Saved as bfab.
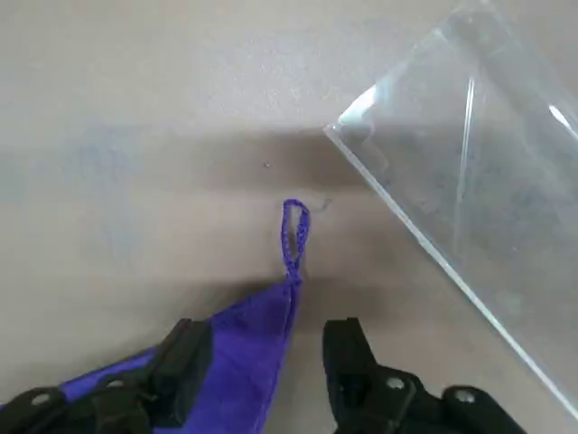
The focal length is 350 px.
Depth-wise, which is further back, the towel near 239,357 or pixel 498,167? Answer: towel near 239,357
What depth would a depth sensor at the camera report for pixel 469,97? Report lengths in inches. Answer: 6.5
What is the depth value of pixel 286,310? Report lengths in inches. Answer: 8.0
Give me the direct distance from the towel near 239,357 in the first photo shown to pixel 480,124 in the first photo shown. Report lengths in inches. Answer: 7.3
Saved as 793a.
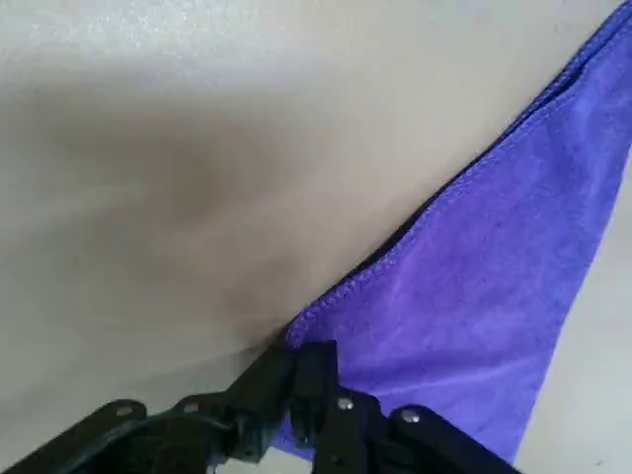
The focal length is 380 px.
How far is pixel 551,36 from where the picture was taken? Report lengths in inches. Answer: 6.2
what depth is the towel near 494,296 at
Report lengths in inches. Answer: 8.0
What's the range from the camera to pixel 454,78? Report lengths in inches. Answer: 5.8
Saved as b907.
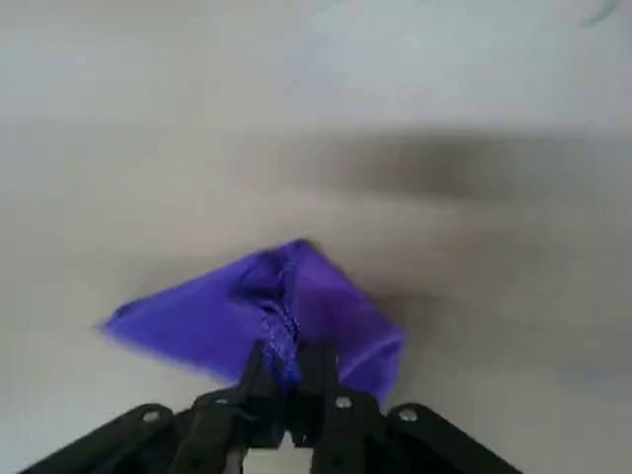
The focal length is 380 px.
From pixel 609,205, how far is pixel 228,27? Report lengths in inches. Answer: 8.0
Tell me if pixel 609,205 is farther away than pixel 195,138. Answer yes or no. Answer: No.
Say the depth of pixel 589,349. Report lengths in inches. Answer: 7.9
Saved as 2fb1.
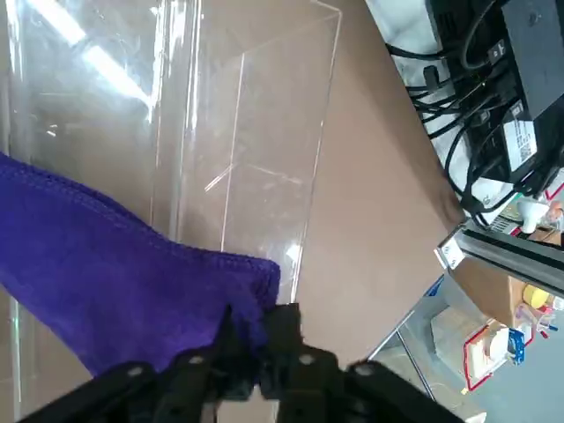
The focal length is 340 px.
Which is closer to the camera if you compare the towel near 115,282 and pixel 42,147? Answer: towel near 115,282
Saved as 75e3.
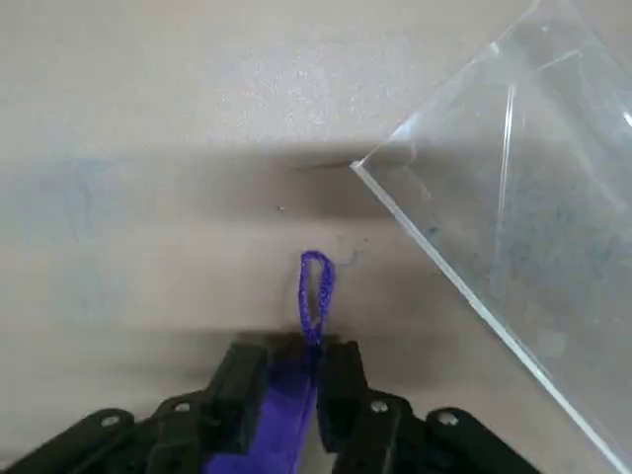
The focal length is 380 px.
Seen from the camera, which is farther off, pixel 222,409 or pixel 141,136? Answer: pixel 141,136
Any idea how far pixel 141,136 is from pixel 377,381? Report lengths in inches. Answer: 5.9
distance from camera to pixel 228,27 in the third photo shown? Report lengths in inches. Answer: 7.6
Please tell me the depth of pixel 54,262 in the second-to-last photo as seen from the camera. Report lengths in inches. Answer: 7.5
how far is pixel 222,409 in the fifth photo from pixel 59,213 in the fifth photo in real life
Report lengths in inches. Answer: 4.9
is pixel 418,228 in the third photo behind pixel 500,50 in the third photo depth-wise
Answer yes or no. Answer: Yes.
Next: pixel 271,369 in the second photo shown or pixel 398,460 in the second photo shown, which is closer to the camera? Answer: pixel 398,460 in the second photo shown
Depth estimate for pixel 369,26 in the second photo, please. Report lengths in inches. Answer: 5.1
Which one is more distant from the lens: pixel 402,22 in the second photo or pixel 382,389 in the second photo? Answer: pixel 382,389 in the second photo
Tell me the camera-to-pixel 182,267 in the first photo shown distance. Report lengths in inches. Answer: 8.1
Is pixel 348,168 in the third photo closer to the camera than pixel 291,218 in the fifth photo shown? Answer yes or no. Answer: No.
